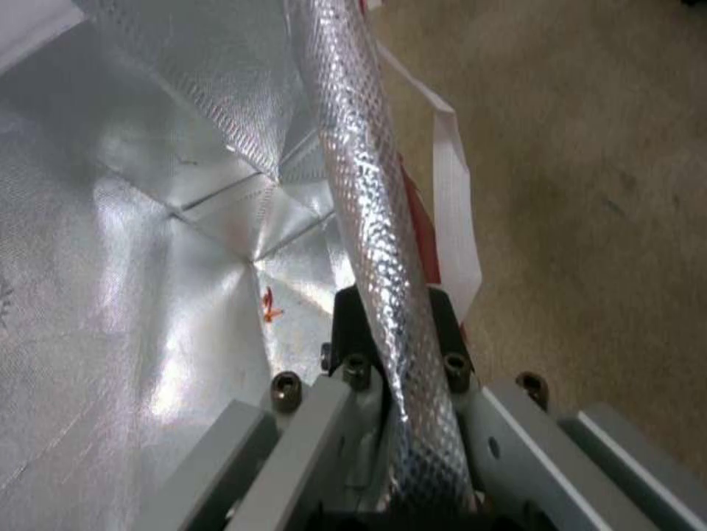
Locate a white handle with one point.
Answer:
(456,214)

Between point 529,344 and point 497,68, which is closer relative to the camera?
point 529,344

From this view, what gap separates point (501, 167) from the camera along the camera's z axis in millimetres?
710

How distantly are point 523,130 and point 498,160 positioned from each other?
0.081m

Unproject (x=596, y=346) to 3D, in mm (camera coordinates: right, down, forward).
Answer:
(371, 88, 540)

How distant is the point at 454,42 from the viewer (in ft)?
2.918

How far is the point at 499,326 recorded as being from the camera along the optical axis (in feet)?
1.916

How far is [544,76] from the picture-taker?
778mm

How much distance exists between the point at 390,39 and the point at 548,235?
0.581 m

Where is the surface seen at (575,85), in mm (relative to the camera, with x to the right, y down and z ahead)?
(472, -294, 750)

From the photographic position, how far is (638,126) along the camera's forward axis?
677 millimetres

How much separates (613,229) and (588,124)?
7.62 inches

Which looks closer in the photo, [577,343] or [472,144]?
[577,343]

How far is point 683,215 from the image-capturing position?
592mm

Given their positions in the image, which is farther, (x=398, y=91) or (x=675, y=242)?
(x=398, y=91)

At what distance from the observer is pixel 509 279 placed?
0.613 m

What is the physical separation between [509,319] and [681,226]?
0.312 m

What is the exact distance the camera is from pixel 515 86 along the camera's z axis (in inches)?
30.94
